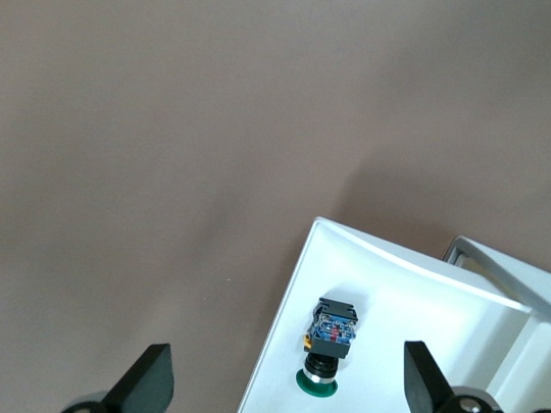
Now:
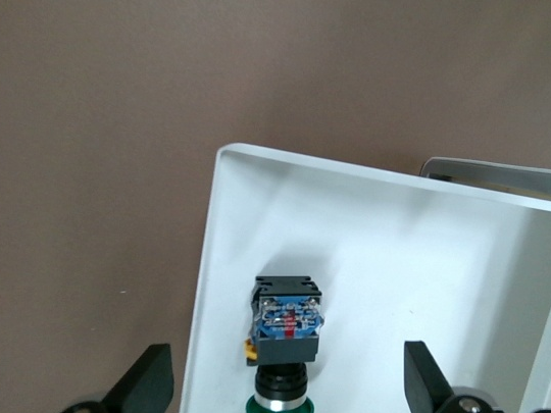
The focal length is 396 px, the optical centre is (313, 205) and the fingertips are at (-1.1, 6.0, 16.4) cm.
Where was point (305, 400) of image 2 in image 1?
[333, 381]
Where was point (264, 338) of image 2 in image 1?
[318, 337]
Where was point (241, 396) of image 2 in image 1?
[294, 367]
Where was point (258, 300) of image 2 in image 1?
[319, 314]
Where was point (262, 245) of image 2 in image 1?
[328, 279]
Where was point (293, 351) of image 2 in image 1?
[333, 349]
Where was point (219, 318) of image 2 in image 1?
[292, 317]
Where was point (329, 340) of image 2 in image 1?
[356, 348]
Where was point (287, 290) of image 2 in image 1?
[338, 312]
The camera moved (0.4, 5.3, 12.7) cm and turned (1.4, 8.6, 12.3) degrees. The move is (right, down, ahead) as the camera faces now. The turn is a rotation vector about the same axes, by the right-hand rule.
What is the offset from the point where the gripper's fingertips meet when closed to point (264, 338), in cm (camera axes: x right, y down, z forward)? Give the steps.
Same point in image 1: (318, 337)
Lens distortion: small
With the camera's turn undone = (318, 337) rotated by (-1.4, -8.6, -12.3) degrees = (288, 351)
Disparity in x = 288 − 264 = 24 px
Pixels from centre = 288 − 313 = -25 px
Depth = (focal length × move right − pixels from centre × move ahead) ÷ disparity = (396 × 0.4 − (-25) × 12.7) ÷ 24 = (158.4 − (-317.5)) ÷ 24 = 475.9 ÷ 24 = 19.8 cm
Right of the camera = (x − centre x) × depth ÷ focal length = (264 − 313) × 19.8 ÷ 396 = -2.5 cm
Down from the camera = (y − centre y) × depth ÷ focal length = (338 − 205) × 19.8 ÷ 396 = 6.7 cm
Offset = (right, down, depth) − fingertips = (-2.5, 6.7, 19.8) − (-1.1, 6.0, 16.4) = (-1.4, 0.7, 3.4) cm
Between the fingers? no
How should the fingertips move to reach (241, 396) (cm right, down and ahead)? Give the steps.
Same point in image 1: (294, 367)
Lens distortion: small
With the camera's turn undone = (294, 367) rotated by (-1.4, -8.6, -12.3) degrees = (271, 387)
Disparity in x = 271 − 241 = 30 px
Pixels from centre = 271 − 313 = -42 px
Depth = (focal length × move right − pixels from centre × move ahead) ÷ disparity = (396 × 0.4 − (-42) × 12.7) ÷ 30 = (158.4 − (-533.4)) ÷ 30 = 691.8 ÷ 30 = 23.1 cm
Right of the camera = (x − centre x) × depth ÷ focal length = (241 − 313) × 23.1 ÷ 396 = -4.2 cm
Down from the camera = (y − centre y) × depth ÷ focal length = (396 − 205) × 23.1 ÷ 396 = 11.1 cm
Offset = (right, down, depth) − fingertips = (-4.2, 11.1, 23.1) − (-1.1, 6.0, 16.4) = (-3.1, 5.1, 6.7) cm
Between the fingers? no
